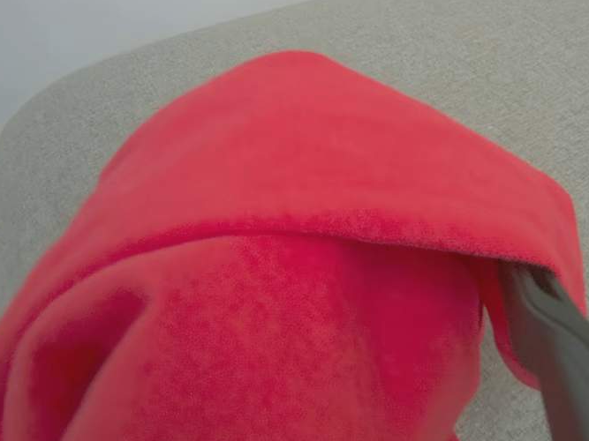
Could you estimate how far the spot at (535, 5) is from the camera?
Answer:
In camera coordinates, the spot at (535, 5) has a depth of 304 millimeters.
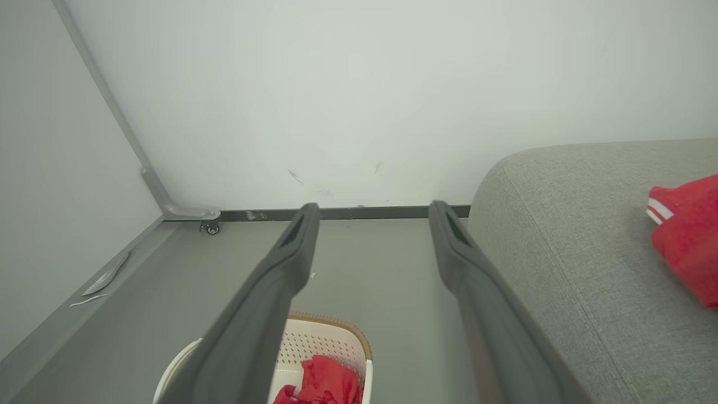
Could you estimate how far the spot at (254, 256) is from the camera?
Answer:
In camera coordinates, the spot at (254, 256) has a depth of 821 millimeters.
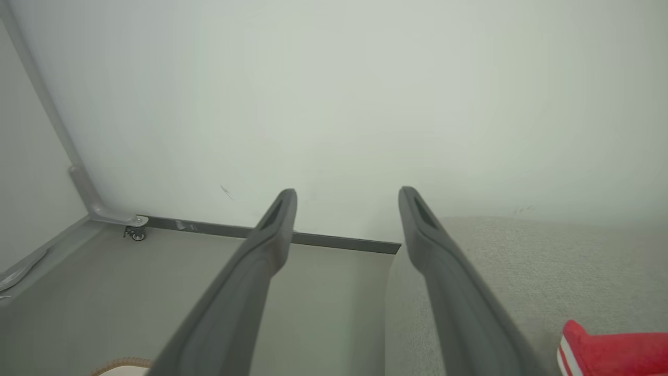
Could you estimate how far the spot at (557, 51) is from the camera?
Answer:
In camera coordinates, the spot at (557, 51) has a depth of 447 millimeters.
